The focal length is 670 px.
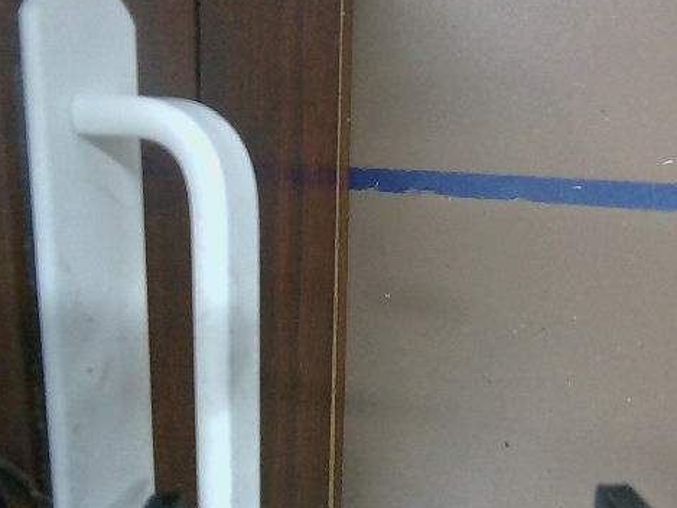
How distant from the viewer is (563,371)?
0.260 m

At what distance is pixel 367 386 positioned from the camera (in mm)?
290

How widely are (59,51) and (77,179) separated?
0.074 feet

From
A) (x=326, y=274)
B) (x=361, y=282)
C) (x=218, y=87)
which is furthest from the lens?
(x=361, y=282)

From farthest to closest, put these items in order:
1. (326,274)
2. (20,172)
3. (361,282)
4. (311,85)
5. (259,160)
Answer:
(361,282)
(326,274)
(311,85)
(259,160)
(20,172)

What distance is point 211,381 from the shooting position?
12.0 cm

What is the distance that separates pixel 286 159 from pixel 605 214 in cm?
11.9

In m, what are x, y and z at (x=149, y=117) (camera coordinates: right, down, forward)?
(-0.033, -0.024, 0.117)

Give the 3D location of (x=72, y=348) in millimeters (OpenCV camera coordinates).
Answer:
(-50, 18, 125)

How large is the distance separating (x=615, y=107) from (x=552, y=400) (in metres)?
0.113

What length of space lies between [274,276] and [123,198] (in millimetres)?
89

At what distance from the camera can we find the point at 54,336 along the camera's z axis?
121 millimetres

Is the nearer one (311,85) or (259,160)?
(259,160)

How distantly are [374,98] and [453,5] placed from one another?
0.046 metres

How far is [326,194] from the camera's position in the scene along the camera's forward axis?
254mm

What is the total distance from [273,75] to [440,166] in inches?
3.45

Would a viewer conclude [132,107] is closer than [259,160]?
Yes

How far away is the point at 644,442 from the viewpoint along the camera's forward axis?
25.3cm

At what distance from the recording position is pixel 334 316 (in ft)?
0.897

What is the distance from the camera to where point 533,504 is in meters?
0.273

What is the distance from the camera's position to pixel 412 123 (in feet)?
0.872

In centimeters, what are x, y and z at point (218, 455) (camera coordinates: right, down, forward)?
(-2.2, 3.7, 12.2)

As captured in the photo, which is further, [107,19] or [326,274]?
[326,274]
